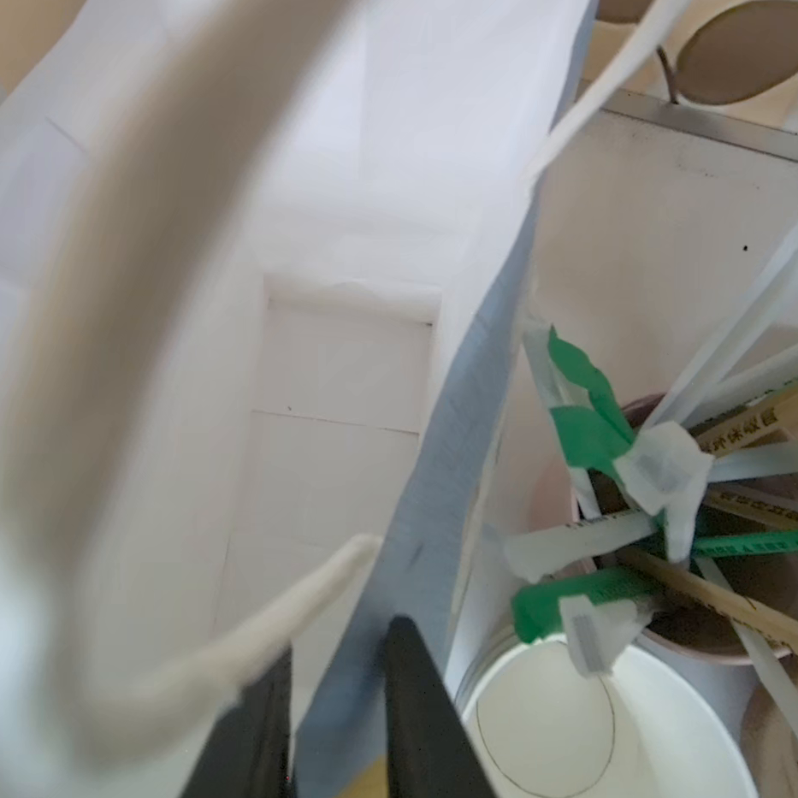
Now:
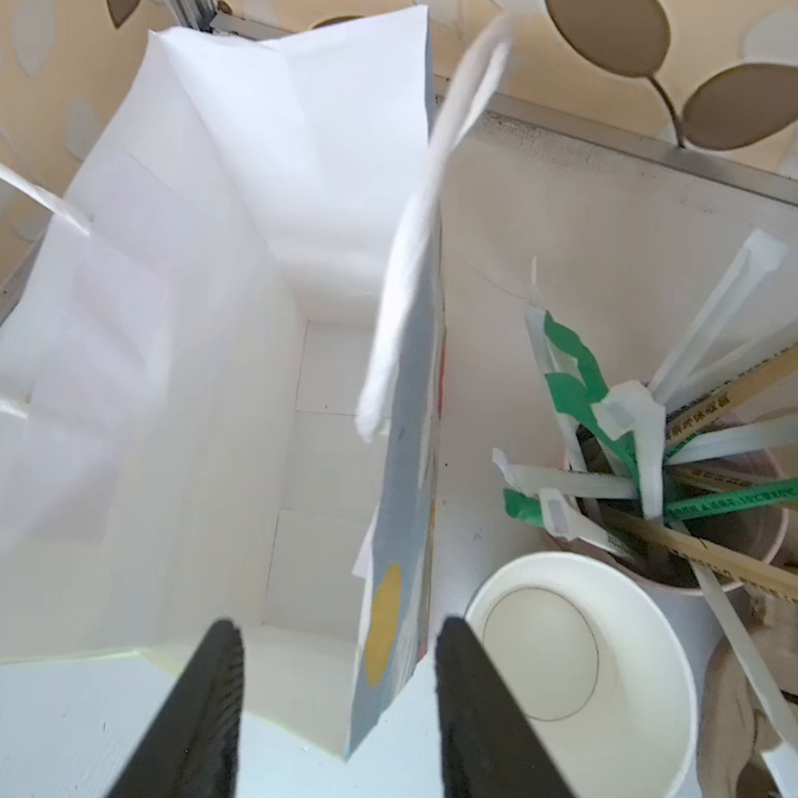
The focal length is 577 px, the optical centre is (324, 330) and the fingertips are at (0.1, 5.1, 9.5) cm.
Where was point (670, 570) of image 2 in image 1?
[696, 610]
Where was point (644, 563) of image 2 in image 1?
[663, 602]
